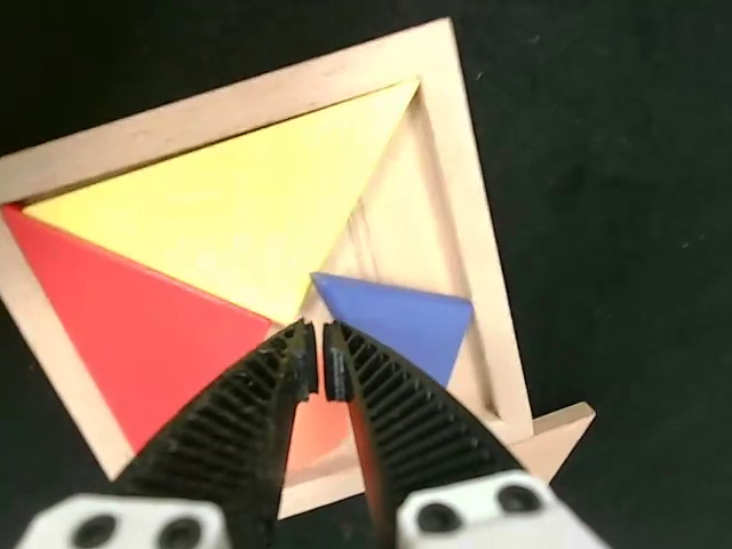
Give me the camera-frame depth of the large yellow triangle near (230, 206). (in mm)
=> 131
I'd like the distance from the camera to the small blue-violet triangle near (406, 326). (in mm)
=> 144
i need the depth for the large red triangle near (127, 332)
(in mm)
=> 138
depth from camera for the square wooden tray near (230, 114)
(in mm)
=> 125
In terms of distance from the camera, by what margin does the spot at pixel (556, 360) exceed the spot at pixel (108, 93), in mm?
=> 39
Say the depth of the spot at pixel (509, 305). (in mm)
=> 157
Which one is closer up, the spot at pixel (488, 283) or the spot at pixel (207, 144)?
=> spot at pixel (207, 144)
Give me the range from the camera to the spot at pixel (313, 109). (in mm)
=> 127
